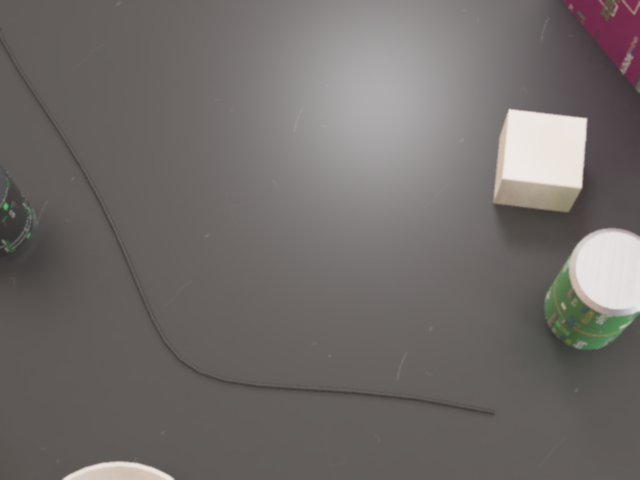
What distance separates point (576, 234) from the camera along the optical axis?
104.9cm

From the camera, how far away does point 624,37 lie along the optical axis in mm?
1049

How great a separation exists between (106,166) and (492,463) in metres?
0.404

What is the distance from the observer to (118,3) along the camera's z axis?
1.116 metres

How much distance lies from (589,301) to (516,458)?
0.524ft

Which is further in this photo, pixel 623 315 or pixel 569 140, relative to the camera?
pixel 569 140

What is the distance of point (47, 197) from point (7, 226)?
0.081 m

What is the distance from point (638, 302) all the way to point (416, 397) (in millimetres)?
199

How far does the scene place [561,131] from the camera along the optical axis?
1010mm

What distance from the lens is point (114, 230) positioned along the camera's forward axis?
1.050m

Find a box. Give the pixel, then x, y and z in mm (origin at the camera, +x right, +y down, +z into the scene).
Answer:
(540, 160), at (175, -63, 1003)

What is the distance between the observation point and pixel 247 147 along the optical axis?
1.075m

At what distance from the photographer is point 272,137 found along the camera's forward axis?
1077mm

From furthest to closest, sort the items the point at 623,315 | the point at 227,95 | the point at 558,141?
the point at 227,95
the point at 558,141
the point at 623,315

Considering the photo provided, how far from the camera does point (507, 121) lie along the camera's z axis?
3.341ft

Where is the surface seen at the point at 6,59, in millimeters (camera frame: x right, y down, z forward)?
(-274, -158, 1102)

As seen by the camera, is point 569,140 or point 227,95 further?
point 227,95

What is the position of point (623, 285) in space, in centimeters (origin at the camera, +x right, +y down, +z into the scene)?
(21.9, 3.3, 90.9)
